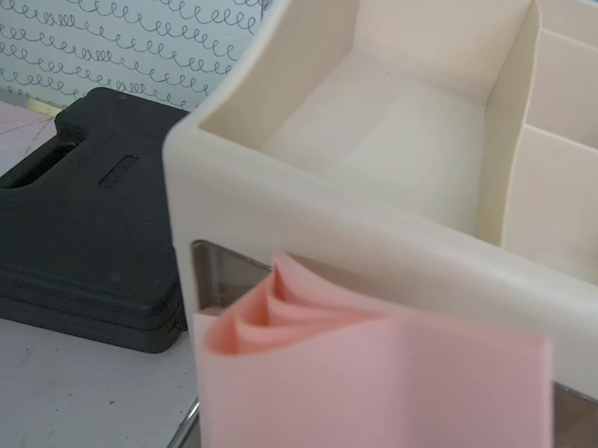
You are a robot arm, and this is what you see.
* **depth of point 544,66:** 14.7 cm
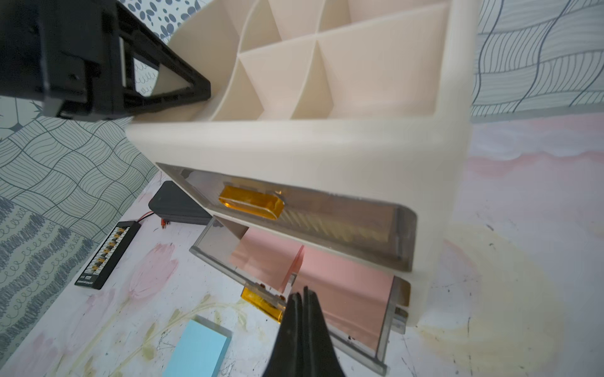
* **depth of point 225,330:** 30.1 cm
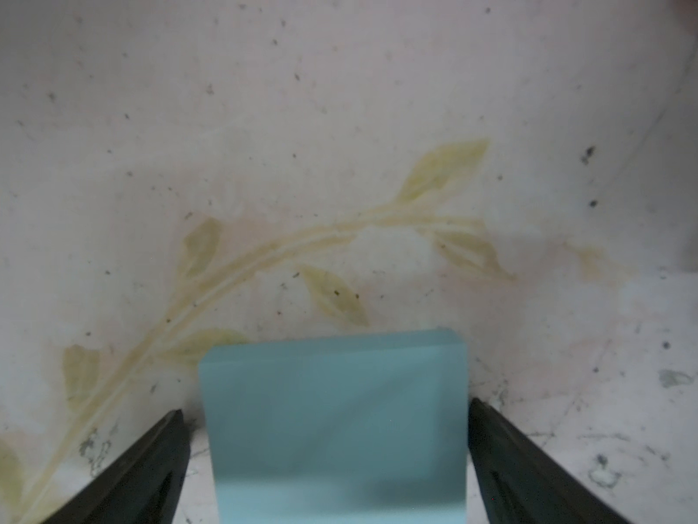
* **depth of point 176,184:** 8.2 cm
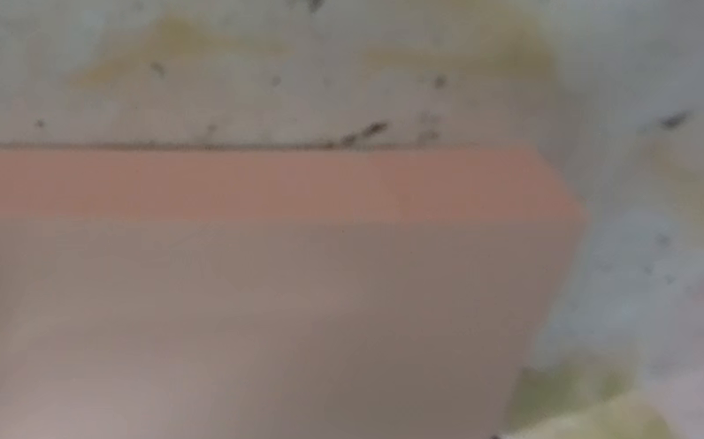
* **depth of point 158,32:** 5.6 cm
